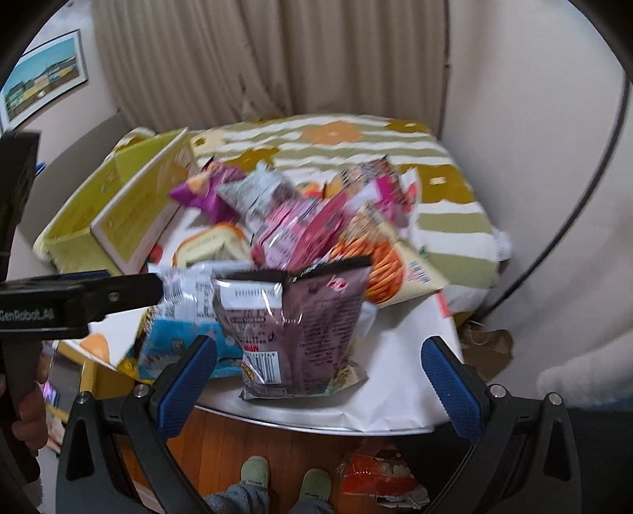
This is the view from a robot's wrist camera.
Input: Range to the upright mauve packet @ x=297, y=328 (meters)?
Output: I'd say 0.141 m.
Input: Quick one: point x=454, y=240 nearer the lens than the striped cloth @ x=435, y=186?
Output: yes
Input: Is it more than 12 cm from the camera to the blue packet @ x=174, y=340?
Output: yes
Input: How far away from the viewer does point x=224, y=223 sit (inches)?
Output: It's about 10.4 in away.
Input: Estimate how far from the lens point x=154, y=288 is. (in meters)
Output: Roughly 0.108 m from the viewpoint.
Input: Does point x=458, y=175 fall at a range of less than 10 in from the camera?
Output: no
